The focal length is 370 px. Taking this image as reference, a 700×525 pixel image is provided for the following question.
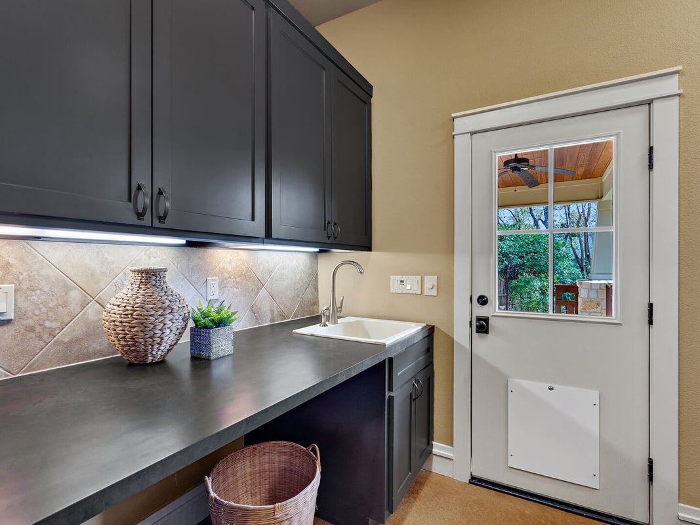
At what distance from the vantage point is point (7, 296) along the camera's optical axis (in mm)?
1074

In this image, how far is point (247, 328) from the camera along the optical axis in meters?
1.94

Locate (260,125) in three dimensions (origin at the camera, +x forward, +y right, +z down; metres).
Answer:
(1.48, -0.36, -0.56)

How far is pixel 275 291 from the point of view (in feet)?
7.06

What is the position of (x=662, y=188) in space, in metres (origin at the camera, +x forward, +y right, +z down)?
(1.66, 1.38, -0.33)

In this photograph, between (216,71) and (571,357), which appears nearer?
(216,71)

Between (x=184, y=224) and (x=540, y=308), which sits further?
(x=540, y=308)

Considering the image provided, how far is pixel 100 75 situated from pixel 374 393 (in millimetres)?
1431

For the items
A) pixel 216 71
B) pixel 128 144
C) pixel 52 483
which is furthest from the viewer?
pixel 216 71

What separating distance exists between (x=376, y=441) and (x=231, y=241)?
101 cm

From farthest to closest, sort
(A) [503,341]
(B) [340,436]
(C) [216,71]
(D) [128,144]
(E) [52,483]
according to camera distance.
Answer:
(A) [503,341]
(B) [340,436]
(C) [216,71]
(D) [128,144]
(E) [52,483]

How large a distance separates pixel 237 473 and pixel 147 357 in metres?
0.55

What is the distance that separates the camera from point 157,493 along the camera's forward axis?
146 centimetres

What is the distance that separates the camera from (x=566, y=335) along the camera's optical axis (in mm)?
1849

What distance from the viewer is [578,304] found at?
1837mm

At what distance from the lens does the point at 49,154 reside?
2.83 ft

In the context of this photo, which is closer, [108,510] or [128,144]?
[128,144]

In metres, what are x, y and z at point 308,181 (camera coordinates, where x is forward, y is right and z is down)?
(1.76, -0.20, -0.39)

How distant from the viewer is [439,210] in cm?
217

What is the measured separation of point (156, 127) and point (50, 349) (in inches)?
31.6

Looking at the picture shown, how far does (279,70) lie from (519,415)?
2034 millimetres

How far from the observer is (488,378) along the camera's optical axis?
2013mm

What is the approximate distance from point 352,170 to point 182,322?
1.30 meters
